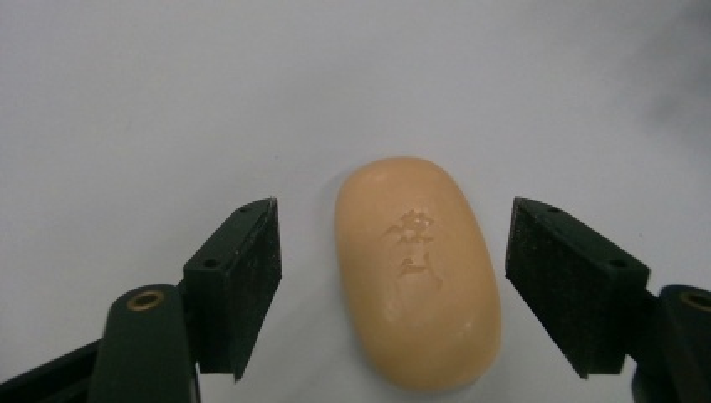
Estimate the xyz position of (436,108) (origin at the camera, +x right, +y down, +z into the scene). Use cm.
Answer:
(4.3, -5.0, 19.3)

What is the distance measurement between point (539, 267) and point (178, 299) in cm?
7.9

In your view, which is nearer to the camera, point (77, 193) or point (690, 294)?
point (690, 294)

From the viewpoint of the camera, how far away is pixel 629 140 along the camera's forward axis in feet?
0.61

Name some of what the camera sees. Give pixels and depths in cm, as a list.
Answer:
- soap bar [418,272]: 13.3 cm

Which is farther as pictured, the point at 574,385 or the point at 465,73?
the point at 465,73

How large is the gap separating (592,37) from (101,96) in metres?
0.28

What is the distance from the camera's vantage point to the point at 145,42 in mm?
212

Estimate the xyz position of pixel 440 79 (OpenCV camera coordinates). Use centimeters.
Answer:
(4.7, -6.7, 20.1)

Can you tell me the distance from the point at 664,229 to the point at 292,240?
16.9cm

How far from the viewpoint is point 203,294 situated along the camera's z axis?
0.222ft

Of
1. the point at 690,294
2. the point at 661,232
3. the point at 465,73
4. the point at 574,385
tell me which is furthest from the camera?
the point at 465,73

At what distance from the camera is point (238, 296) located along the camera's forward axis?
2.87 inches

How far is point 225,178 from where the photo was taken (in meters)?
0.17

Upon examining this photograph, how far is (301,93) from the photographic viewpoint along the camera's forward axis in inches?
7.75

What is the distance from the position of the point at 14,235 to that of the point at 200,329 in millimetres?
155

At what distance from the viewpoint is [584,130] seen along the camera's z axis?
7.38 inches

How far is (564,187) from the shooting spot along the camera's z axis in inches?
6.82
